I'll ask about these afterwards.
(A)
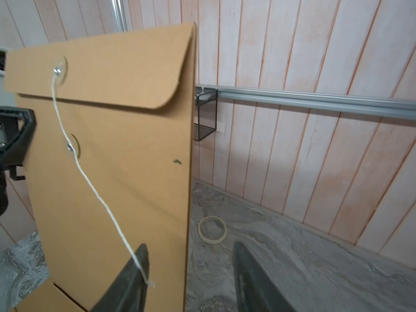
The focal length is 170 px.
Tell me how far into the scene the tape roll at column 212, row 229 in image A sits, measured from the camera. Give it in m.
Somewhere near 0.59 m.
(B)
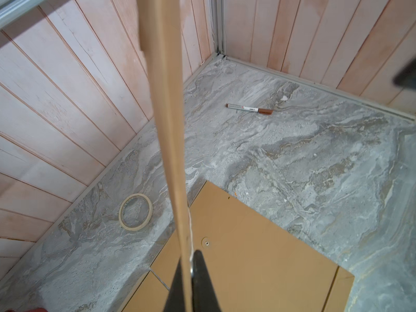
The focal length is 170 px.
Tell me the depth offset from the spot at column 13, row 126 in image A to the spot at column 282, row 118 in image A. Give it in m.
The spot at column 282, row 118 in image A sits 0.37 m further back.
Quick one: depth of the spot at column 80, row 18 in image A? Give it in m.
The depth is 0.59 m.
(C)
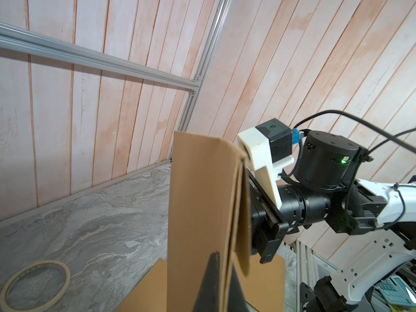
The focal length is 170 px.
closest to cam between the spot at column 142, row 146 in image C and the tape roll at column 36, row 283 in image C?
The tape roll at column 36, row 283 in image C is nearer the lens.
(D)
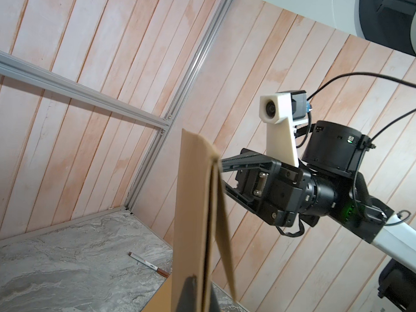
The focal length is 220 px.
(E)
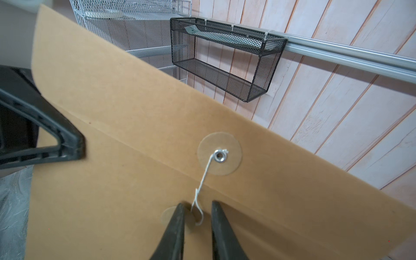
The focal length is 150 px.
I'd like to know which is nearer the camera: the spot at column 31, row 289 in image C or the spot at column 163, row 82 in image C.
The spot at column 31, row 289 in image C sits closer.
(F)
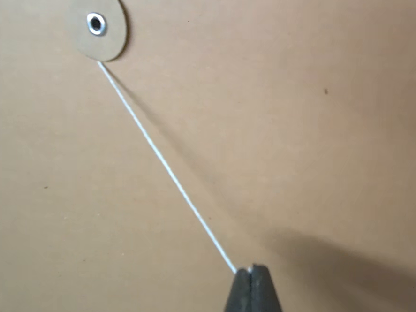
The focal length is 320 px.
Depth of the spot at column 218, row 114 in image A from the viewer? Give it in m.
Maybe 0.67 m.
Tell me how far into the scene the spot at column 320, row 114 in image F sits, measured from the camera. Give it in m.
The depth is 0.09 m.
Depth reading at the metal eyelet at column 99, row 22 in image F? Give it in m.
The camera is 0.11 m from the metal eyelet at column 99, row 22 in image F.
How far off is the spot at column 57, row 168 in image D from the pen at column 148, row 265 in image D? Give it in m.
Around 0.37 m.
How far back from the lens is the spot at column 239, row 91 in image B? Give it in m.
Close to 0.60 m.
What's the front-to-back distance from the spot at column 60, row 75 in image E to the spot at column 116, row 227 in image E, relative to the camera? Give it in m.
Estimated 0.03 m.
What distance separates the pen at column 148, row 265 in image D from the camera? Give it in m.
About 0.65 m from the camera.
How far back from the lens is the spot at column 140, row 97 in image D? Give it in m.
I'd estimate 0.71 m.
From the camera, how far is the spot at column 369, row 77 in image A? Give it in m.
Looks like 0.43 m.
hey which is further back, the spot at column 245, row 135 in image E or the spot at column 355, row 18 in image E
the spot at column 355, row 18 in image E
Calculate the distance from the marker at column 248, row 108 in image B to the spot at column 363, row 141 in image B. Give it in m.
My estimate is 0.29 m.
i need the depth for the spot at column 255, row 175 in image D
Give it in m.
Depth: 0.26 m.
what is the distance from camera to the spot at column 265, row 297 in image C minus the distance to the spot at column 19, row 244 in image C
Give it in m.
It's 0.09 m deeper.
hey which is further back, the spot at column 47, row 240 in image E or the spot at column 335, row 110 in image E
Probably the spot at column 335, row 110 in image E.
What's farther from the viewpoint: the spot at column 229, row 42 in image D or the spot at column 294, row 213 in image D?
My answer is the spot at column 229, row 42 in image D.
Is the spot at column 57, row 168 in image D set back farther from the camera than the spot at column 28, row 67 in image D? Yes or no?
yes
